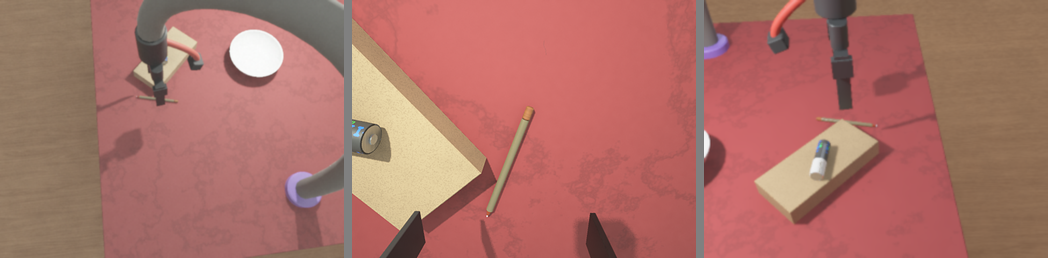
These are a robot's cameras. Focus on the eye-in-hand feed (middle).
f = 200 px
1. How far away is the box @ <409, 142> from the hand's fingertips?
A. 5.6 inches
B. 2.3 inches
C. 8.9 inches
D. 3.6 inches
D
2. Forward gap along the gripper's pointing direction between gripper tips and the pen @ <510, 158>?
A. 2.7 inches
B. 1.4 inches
A
